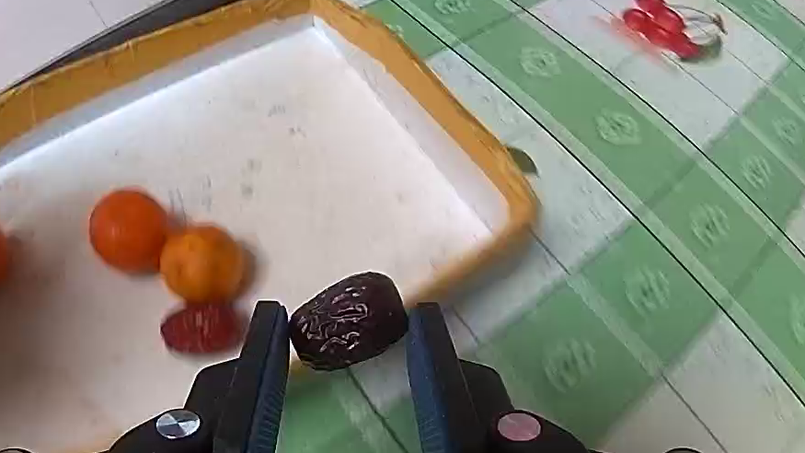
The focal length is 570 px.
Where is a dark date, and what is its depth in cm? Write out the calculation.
Pixel: (347, 323)
Edges: (329, 286), (366, 359)
Apparent size = √((366 − 329)² + (359 − 286)²) = 82 px
Real size ≈ 1.9 cm
Depth = focal length × real size ÷ apparent size = 570 × 1.9 ÷ 82 = 13.2 cm
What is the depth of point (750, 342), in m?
0.186
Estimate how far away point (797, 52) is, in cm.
28.8
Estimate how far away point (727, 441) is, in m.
0.163
